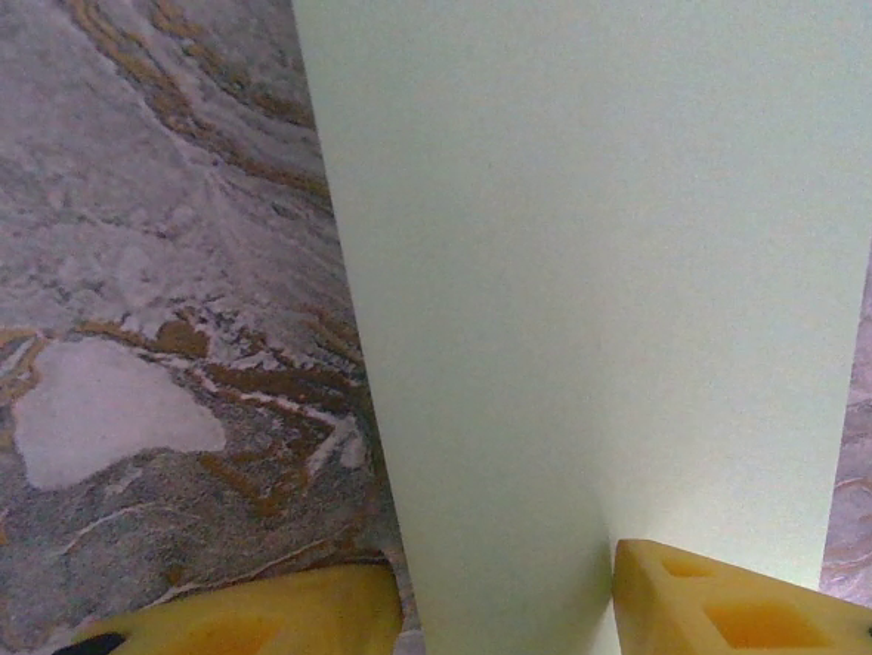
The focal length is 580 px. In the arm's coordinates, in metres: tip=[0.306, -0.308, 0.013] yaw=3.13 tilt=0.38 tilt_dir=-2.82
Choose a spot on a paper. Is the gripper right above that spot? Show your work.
Paper: pixel (591, 297)
Going straight down, the gripper lands at: (488, 574)
Error right in the image ≈ 0.015 m
Error up in the image ≈ 0.044 m
Image right, in the arm's axes = (cos(yaw), sin(yaw)) = (cos(3.13), sin(3.13)) = (-1.000, 0.012)
Image up, in the arm's axes = (-sin(yaw), cos(yaw)) = (-0.012, -1.000)
Move = error right × image right + error up × image up = 0.015 × (-1.000, 0.012) + 0.044 × (-0.012, -1.000) = (-0.016, -0.044) m
Target = tip + move = (0.306, -0.308) + (-0.016, -0.044) = (0.290, -0.352) m
Distance to move = √((-0.016)² + (-0.044)²) = 0.047 m
Lined up (within 0.02 m)? 0.047 ≥ 0.02, so no
